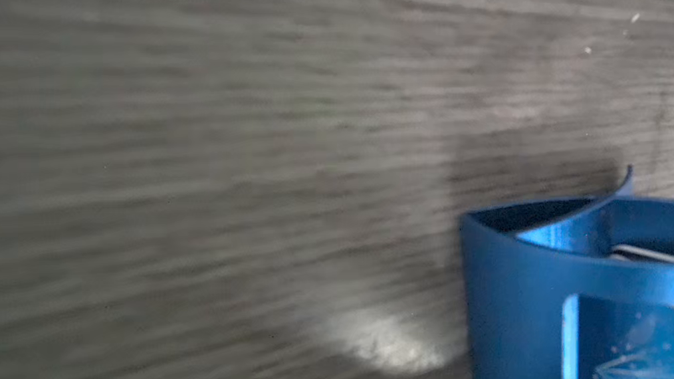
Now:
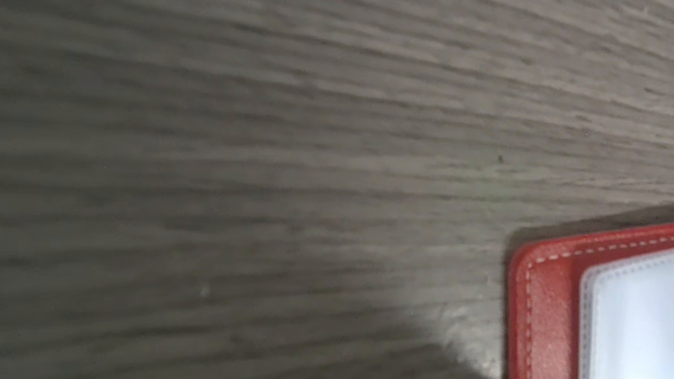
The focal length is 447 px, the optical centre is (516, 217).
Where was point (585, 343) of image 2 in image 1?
out of view
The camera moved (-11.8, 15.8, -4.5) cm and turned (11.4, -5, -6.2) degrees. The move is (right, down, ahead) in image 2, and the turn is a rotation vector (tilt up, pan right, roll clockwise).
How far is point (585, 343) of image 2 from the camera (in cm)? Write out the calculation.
Same point in image 1: out of view, so can't triangulate
Estimated depth ≈ 9.3 cm
